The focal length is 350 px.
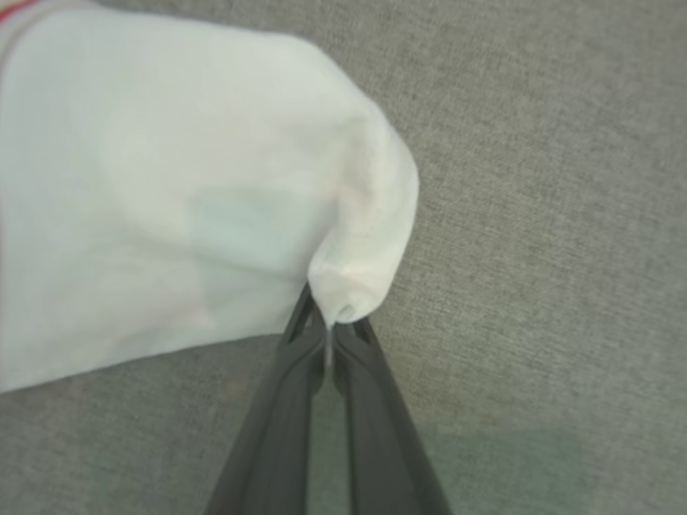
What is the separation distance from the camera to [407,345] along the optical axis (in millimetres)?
101

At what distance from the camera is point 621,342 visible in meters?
0.111

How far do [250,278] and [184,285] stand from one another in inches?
0.69

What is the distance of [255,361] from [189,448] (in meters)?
0.030

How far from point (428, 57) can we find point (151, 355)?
4.51 inches

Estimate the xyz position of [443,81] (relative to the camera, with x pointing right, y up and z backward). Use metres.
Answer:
(0.029, 0.051, -0.103)

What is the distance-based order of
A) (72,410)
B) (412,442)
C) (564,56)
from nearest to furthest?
(412,442)
(72,410)
(564,56)

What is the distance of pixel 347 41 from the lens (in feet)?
0.324

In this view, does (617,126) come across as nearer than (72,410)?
No

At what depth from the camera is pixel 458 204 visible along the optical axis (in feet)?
0.338

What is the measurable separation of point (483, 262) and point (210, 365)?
82 millimetres

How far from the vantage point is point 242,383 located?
0.307 feet

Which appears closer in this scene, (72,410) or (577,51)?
(72,410)

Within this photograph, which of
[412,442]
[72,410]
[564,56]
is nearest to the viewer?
[412,442]

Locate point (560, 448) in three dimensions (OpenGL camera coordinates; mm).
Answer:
(65, -57, -109)

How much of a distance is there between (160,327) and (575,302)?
11.9 cm

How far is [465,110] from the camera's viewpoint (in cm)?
10.4

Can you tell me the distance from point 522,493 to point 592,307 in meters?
0.060

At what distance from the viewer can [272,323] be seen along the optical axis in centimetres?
9.4

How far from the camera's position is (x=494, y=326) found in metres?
0.105

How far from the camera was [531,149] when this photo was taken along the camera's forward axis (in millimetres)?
107

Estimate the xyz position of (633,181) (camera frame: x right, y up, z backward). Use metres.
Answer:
(0.089, 0.024, -0.112)

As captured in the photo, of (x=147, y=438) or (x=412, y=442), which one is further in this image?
(x=147, y=438)
